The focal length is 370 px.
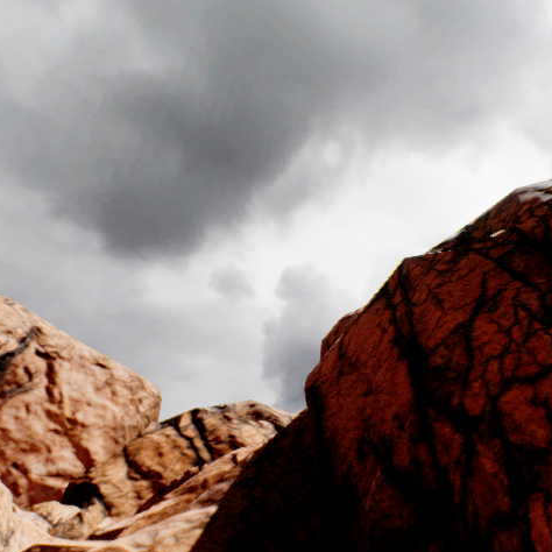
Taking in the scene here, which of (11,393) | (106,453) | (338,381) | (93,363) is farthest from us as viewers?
(93,363)

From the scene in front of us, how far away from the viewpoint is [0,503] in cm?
1923

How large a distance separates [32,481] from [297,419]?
28096 millimetres

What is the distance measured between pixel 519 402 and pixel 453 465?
69.8 inches

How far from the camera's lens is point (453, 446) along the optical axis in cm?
754

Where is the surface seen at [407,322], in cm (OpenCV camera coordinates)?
(381, 141, 1109)

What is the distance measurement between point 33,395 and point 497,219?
36.0 meters

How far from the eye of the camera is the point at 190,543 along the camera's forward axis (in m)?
7.59

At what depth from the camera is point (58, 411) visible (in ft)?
103

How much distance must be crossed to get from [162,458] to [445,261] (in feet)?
101

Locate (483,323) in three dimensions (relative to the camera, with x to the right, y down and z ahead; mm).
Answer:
(4660, 1114, 8630)

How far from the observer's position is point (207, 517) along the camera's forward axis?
8.39 meters

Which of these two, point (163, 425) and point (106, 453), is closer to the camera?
point (106, 453)

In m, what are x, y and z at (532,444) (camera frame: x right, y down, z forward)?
(4.21, 2.80, 6.17)

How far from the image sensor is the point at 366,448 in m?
9.87

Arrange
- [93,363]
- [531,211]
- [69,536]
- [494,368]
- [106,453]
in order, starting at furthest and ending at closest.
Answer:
[93,363], [106,453], [69,536], [531,211], [494,368]

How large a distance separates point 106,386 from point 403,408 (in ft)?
114

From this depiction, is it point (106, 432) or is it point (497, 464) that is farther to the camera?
point (106, 432)

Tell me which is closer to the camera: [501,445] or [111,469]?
[501,445]

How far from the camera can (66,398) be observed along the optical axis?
1278 inches

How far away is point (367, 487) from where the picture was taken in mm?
9138

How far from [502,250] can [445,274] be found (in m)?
1.47

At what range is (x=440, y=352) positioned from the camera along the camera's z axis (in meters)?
9.23
